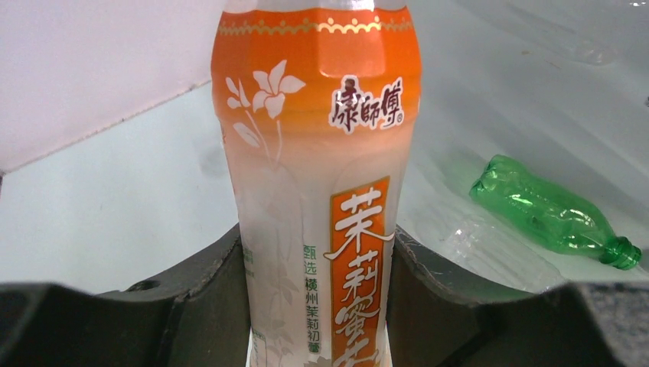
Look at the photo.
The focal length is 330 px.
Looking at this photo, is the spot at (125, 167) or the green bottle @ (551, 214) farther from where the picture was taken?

the spot at (125, 167)

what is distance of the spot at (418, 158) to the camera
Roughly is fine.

0.43 metres

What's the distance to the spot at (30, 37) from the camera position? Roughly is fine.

0.47 metres

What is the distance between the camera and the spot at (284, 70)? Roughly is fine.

0.07 metres

